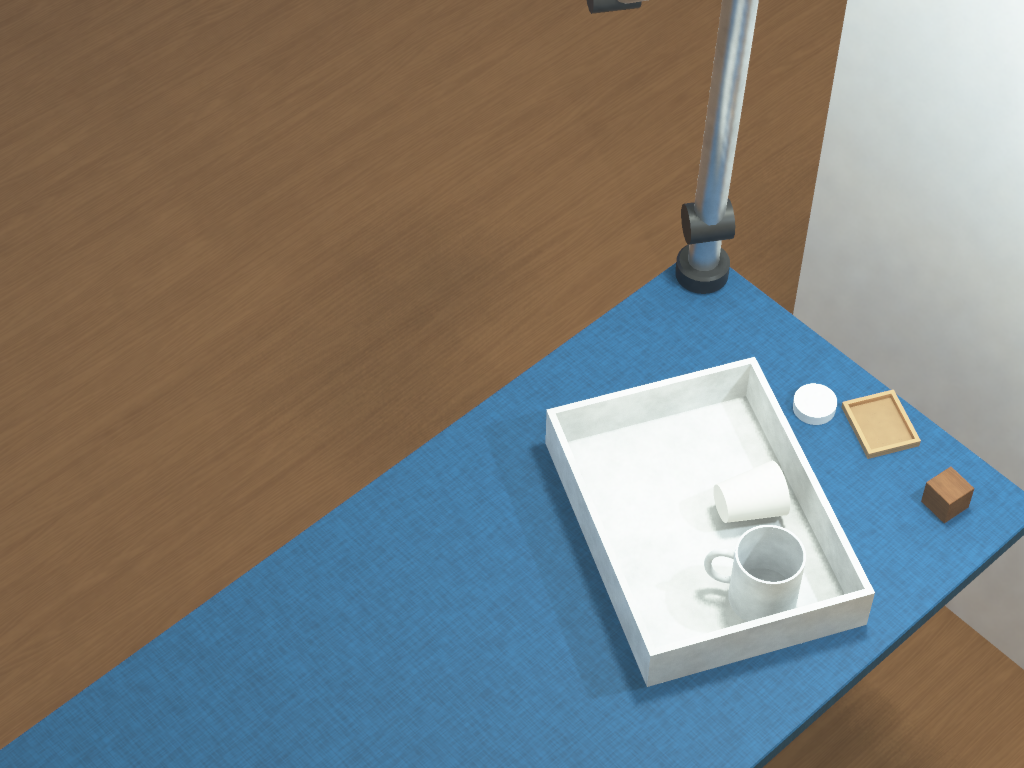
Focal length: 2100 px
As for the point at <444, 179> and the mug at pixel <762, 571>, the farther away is the point at <444, 179>.
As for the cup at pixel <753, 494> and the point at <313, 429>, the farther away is the point at <313, 429>.
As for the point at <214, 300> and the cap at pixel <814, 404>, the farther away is the point at <214, 300>.
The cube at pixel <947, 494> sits 2.8 meters from the camera.
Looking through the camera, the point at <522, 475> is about 2.8 meters away.
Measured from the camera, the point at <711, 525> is 2.8 meters away.
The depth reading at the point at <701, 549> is 2.8 meters.
